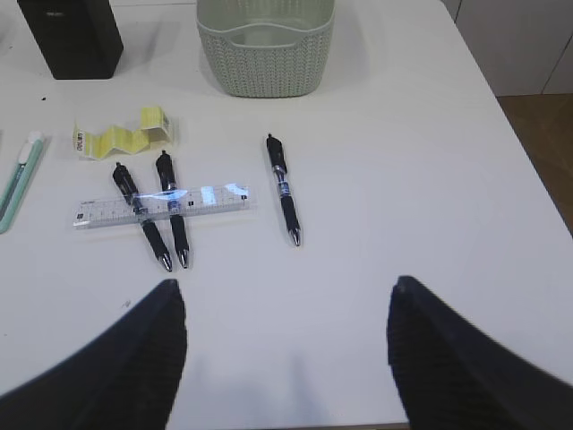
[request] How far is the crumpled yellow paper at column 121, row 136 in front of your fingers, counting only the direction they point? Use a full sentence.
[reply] In the gripper's forward direction, the gap from the tips to the crumpled yellow paper at column 121, row 136 measures 36.5cm.
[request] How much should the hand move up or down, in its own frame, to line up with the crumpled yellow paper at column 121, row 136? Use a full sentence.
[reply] The up/down offset of the crumpled yellow paper at column 121, row 136 from the tool axis, in the gripper's frame, is 6.3cm down.
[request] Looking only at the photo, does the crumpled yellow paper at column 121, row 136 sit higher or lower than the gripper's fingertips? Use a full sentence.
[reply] The crumpled yellow paper at column 121, row 136 is higher in the photo.
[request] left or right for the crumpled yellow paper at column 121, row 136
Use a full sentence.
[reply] In this image, the crumpled yellow paper at column 121, row 136 sits on the gripper's left.
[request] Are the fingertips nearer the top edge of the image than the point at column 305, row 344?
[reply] Yes.
